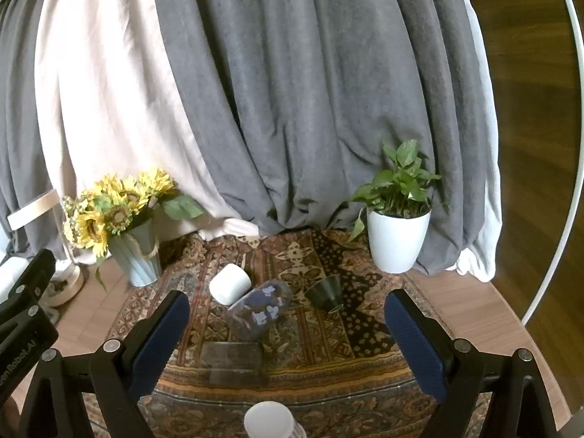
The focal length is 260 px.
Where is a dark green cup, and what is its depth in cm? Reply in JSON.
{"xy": [326, 291], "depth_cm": 43.5}
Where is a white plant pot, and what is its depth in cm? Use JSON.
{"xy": [396, 237], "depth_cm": 46.6}
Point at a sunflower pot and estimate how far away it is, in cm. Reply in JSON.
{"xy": [140, 255], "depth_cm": 50.7}
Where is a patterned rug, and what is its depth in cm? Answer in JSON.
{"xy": [365, 392], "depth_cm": 29.3}
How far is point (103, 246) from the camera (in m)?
0.403
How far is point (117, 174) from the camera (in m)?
0.555
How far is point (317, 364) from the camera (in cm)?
35.1
